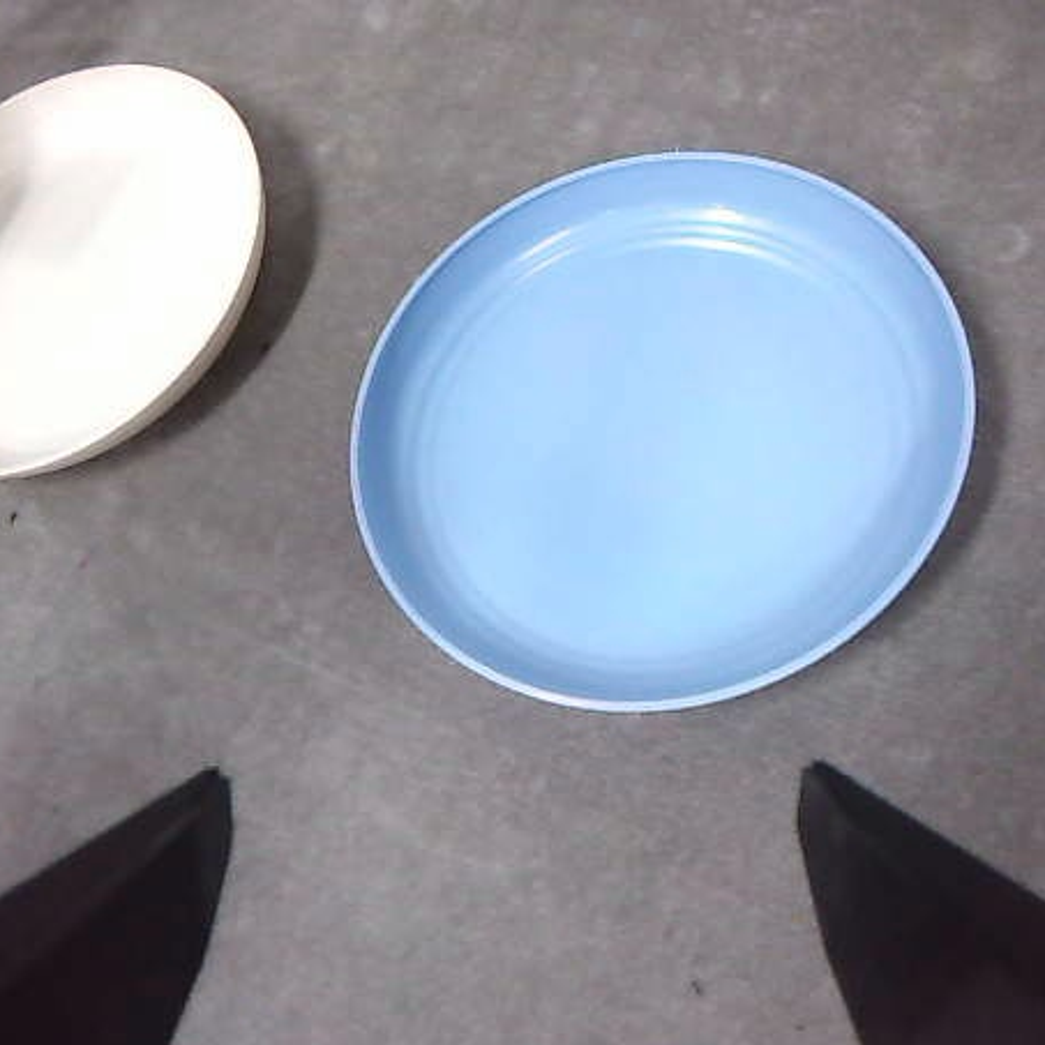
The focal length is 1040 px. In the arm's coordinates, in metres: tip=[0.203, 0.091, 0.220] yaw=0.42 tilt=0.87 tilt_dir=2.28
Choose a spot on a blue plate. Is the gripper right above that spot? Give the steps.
Blue plate: at (663, 425)
Spot straight below the gripper: (732, 951)
Gap right in the image: about -0.007 m
Gap up in the image: about 0.168 m
Image right, in the arm's axes = (cos(yaw), sin(yaw)) = (cos(0.42), sin(0.42)) = (0.913, 0.408)
Image up, in the arm's axes = (-sin(yaw), cos(yaw)) = (-0.408, 0.913)
Move = gap right * image right + gap up * image up = -0.007 * (0.913, 0.408) + 0.168 * (-0.408, 0.913) = (-0.075, 0.151) m
Target = tip + move = (0.203, 0.091) + (-0.075, 0.151) = (0.128, 0.242) m
Length of the move = sqrt((-0.075)^2 + 0.151^2) = 0.169 m
Lined up (within 0.02 m)? 0.169 >= 0.02, so no
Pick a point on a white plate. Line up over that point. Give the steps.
White plate: at (77, 277)
Spot straight below the gripper: (732, 951)
Gap right in the image: about -0.254 m
Gap up in the image: about 0.273 m
Image right, in the arm's axes = (cos(yaw), sin(yaw)) = (cos(0.42), sin(0.42)) = (0.913, 0.408)
Image up, in the arm's axes = (-sin(yaw), cos(yaw)) = (-0.408, 0.913)
Move = gap right * image right + gap up * image up = -0.254 * (0.913, 0.408) + 0.273 * (-0.408, 0.913) = (-0.343, 0.146) m
Target = tip + move = (0.203, 0.091) + (-0.343, 0.146) = (-0.140, 0.237) m
Length of the move = sqrt((-0.343)^2 + 0.146^2) = 0.373 m
Lined up before moving (within 0.02 m)? 0.373 >= 0.02, so no
